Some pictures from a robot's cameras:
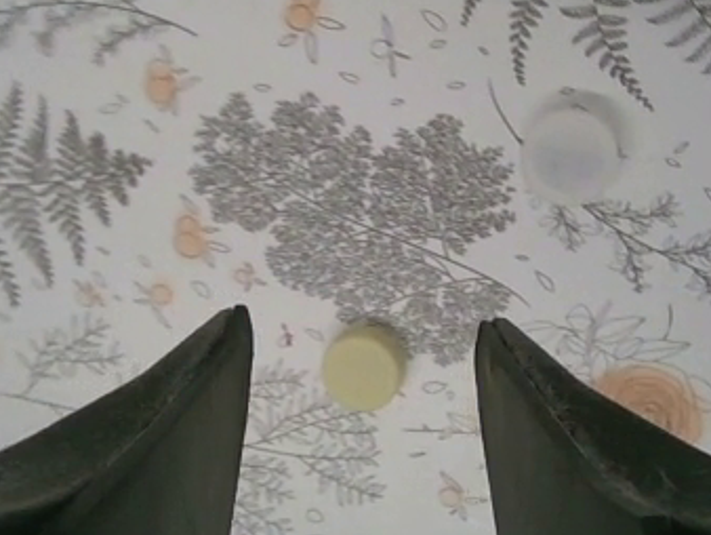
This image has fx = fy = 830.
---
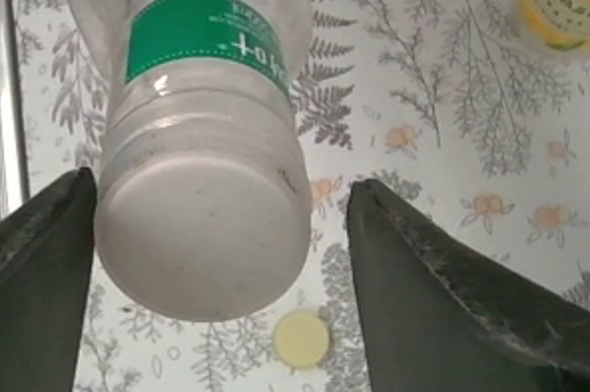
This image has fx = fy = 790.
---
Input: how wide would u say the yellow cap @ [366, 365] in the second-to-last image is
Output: About 34 mm.
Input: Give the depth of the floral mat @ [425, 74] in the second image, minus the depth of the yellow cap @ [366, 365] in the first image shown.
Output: 178 mm.
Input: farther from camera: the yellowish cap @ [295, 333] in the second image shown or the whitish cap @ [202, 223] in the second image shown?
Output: The yellowish cap.
